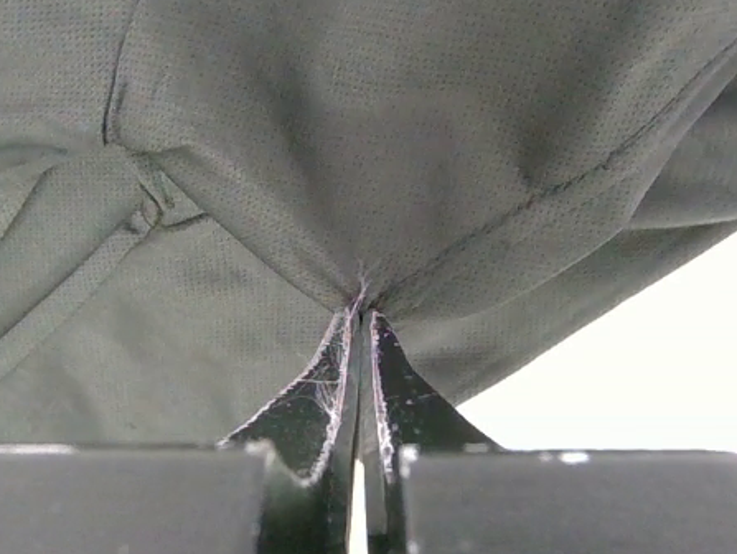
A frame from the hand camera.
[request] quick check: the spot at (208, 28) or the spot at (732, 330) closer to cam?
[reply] The spot at (208, 28).
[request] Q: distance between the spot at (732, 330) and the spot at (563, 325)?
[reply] Approx. 4.6 cm.
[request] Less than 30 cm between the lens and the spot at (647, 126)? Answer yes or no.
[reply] Yes.
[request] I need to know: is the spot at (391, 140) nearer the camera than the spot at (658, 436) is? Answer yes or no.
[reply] Yes.
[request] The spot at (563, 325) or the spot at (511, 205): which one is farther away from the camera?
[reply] The spot at (563, 325).
